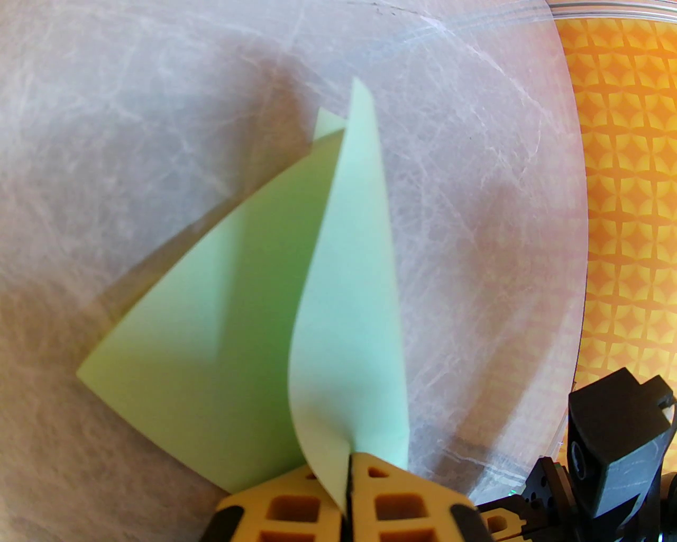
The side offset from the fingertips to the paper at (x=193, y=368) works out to 2.3 cm to the left.
